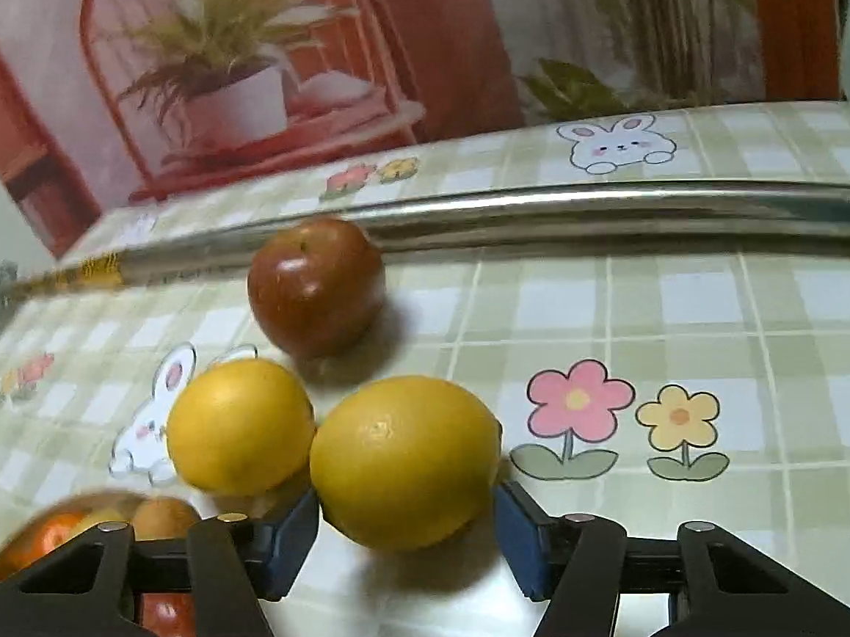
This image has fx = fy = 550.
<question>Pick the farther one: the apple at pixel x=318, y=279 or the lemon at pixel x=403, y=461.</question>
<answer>The apple.</answer>
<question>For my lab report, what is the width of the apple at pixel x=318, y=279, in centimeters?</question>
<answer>About 6.3 centimeters.</answer>
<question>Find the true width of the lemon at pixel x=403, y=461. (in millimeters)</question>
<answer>About 49 millimeters.</answer>
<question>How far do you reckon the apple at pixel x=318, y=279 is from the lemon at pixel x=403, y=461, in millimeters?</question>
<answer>About 125 millimeters.</answer>
